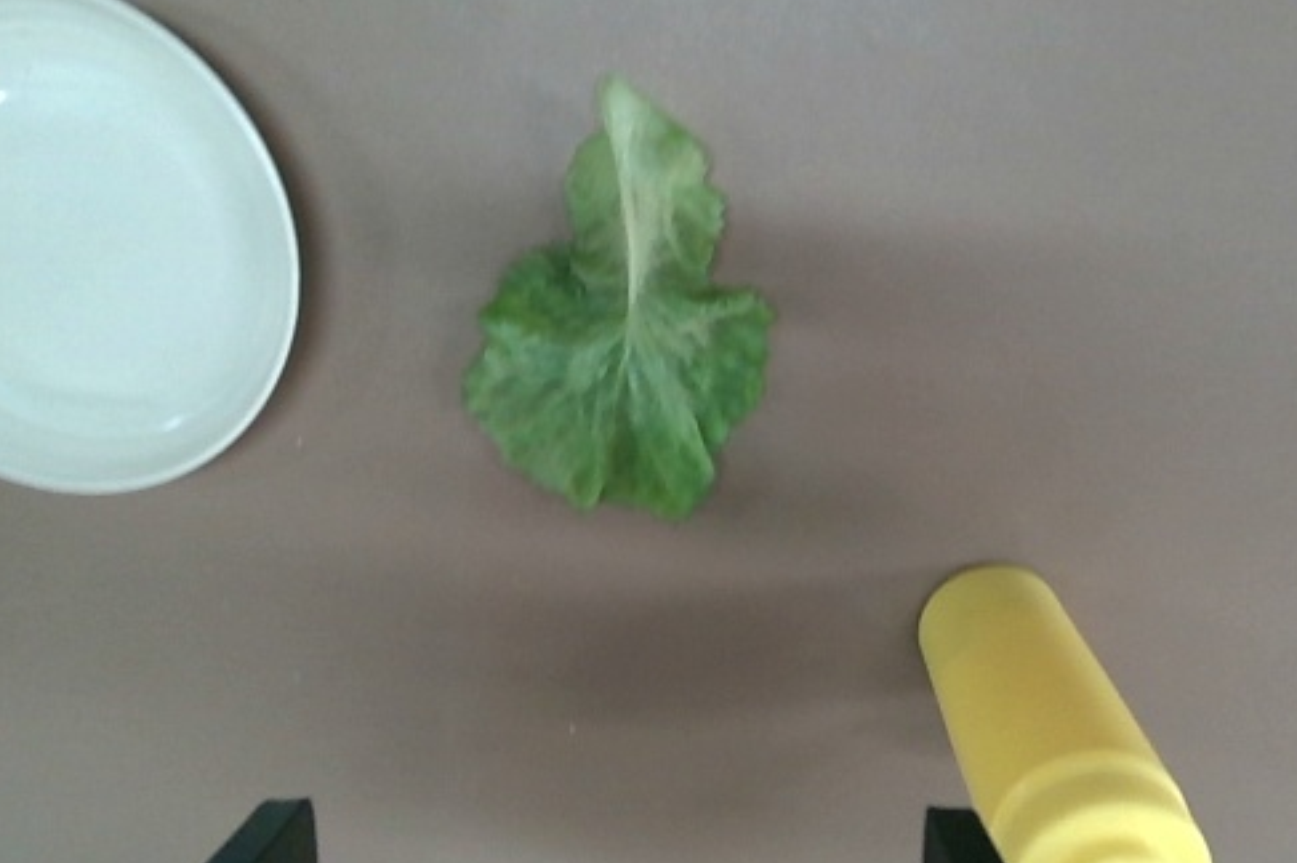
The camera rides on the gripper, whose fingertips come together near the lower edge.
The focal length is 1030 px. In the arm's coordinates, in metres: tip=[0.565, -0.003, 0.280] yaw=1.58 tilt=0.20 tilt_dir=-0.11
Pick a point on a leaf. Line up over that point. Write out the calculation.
Leaf: pixel (619, 371)
Spot straight below the gripper: (679, 401)
Error right in the image ≈ -0.024 m
Error up in the image ≈ 0.013 m
Image right, in the arm's axes = (cos(yaw), sin(yaw)) = (cos(1.58), sin(1.58)) = (-0.009, 1.000)
Image up, in the arm's axes = (-sin(yaw), cos(yaw)) = (-1.000, -0.009)
Move = error right · image right + error up · image up = -0.024 · (-0.009, 1.000) + 0.013 · (-1.000, -0.009) = (-0.013, -0.024) m
Target = tip + move = (0.565, -0.003) + (-0.013, -0.024) = (0.552, -0.027) m
Distance to move = √((-0.013)² + (-0.024)²) = 0.027 m
Lined up already (within 0.02 m)? 0.027 ≥ 0.02, so no
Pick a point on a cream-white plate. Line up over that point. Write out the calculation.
Cream-white plate: pixel (67, 233)
Spot straight below the gripper: (679, 401)
Error right in the image ≈ -0.243 m
Error up in the image ≈ 0.070 m
Image right, in the arm's axes = (cos(yaw), sin(yaw)) = (cos(1.58), sin(1.58)) = (-0.009, 1.000)
Image up, in the arm's axes = (-sin(yaw), cos(yaw)) = (-1.000, -0.009)
Move = error right · image right + error up · image up = -0.243 · (-0.009, 1.000) + 0.070 · (-1.000, -0.009) = (-0.068, -0.244) m
Target = tip + move = (0.565, -0.003) + (-0.068, -0.244) = (0.497, -0.247) m
Distance to move = √((-0.068)² + (-0.244)²) = 0.253 m
Lined up already (within 0.02 m)? 0.253 ≥ 0.02, so no
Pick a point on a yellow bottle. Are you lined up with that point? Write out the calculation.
Yellow bottle: pixel (1079, 805)
Spot straight below the gripper: (679, 401)
Error right in the image ≈ 0.121 m
Error up in the image ≈ -0.085 m
Image right, in the arm's axes = (cos(yaw), sin(yaw)) = (cos(1.58), sin(1.58)) = (-0.009, 1.000)
Image up, in the arm's axes = (-sin(yaw), cos(yaw)) = (-1.000, -0.009)
Move = error right · image right + error up · image up = 0.121 · (-0.009, 1.000) + (-0.085) · (-1.000, -0.009) = (0.084, 0.122) m
Target = tip + move = (0.565, -0.003) + (0.084, 0.122) = (0.649, 0.119) m
Distance to move = √(0.084² + 0.122²) = 0.148 m
Lined up (within 0.02 m)? 0.148 ≥ 0.02, so no
